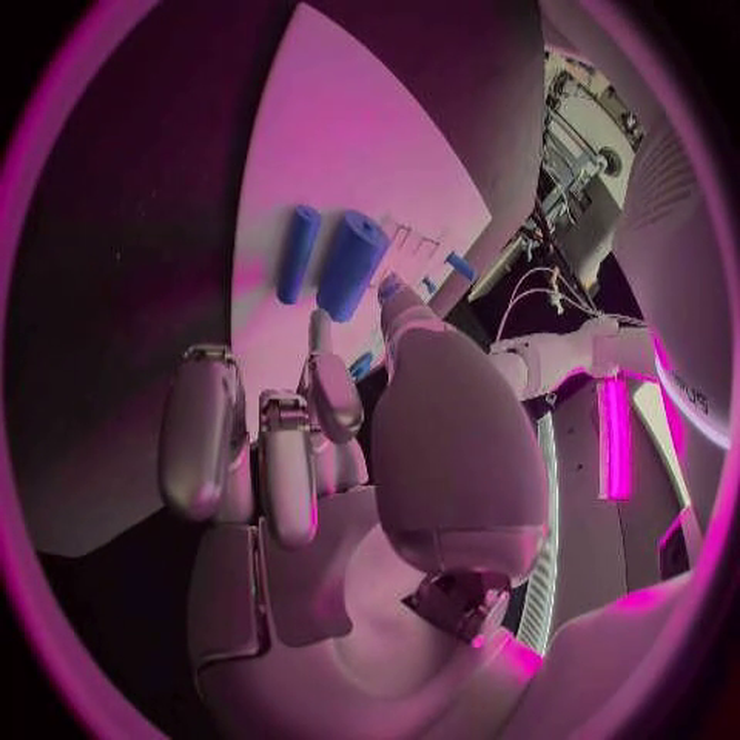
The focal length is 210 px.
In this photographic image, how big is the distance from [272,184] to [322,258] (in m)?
0.06

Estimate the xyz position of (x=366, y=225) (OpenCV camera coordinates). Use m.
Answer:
(0.001, -0.072, 0.118)

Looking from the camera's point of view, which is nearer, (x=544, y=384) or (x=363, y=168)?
(x=363, y=168)

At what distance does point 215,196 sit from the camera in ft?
0.21

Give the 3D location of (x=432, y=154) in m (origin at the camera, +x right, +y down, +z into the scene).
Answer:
(0.051, -0.131, 0.121)

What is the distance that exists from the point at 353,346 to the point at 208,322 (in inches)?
8.74

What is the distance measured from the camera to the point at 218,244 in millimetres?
82

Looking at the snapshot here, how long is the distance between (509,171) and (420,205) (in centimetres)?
21.2

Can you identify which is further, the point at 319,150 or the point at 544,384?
the point at 544,384

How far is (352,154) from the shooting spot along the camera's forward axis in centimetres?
9.1

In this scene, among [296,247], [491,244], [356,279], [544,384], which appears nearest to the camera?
[296,247]

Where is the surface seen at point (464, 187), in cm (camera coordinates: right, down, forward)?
(10.9, -15.9, 17.8)

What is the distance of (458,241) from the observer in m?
0.28

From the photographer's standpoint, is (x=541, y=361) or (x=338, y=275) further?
(x=541, y=361)

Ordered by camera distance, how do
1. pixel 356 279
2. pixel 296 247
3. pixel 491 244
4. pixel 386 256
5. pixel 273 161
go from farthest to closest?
pixel 491 244
pixel 386 256
pixel 356 279
pixel 296 247
pixel 273 161

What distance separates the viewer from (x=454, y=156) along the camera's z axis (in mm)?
134

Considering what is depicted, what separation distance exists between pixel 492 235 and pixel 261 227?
49.3 centimetres

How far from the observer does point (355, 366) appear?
37.8cm

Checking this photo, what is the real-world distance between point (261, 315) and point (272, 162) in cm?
8.5

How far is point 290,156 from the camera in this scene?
0.07 metres

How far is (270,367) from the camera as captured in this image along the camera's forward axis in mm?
195

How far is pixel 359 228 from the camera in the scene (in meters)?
0.11

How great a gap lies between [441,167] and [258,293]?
0.17 m
